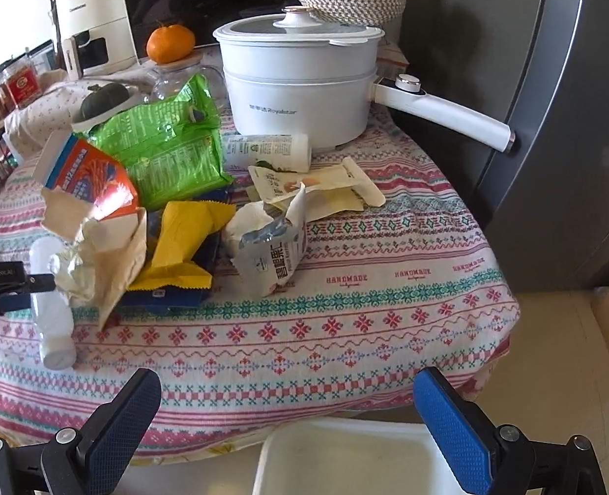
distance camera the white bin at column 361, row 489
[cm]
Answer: I'd estimate 27.6 centimetres.
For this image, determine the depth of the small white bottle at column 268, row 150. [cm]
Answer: I'd estimate 36.2 centimetres.
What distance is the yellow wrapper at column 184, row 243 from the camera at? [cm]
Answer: It's 22.6 centimetres away.
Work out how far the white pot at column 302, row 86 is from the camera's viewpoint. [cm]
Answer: Roughly 32.9 centimetres from the viewpoint.
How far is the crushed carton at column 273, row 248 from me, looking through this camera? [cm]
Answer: 24.6 centimetres, roughly.
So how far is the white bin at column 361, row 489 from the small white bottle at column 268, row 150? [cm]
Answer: They're about 43.6 centimetres apart.
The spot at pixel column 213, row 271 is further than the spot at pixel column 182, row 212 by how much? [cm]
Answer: Just about 4.1 centimetres.
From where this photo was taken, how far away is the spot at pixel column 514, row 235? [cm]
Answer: It's about 44.1 centimetres away.
